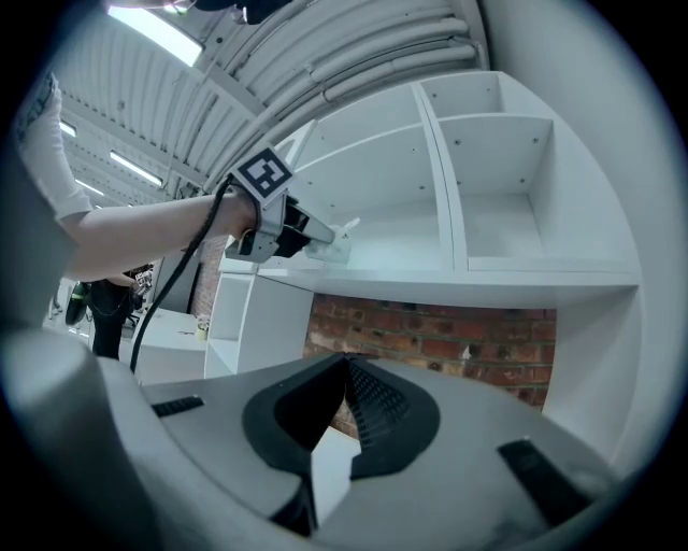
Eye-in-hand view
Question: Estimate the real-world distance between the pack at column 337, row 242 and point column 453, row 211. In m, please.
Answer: 0.188 metres

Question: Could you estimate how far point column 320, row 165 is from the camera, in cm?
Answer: 39.9 centimetres

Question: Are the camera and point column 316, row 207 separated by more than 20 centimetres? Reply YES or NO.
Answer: YES

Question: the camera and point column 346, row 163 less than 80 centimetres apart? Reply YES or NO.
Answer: YES

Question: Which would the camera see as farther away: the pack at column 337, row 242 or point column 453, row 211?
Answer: The pack at column 337, row 242

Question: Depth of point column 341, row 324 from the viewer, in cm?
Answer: 56.5 centimetres

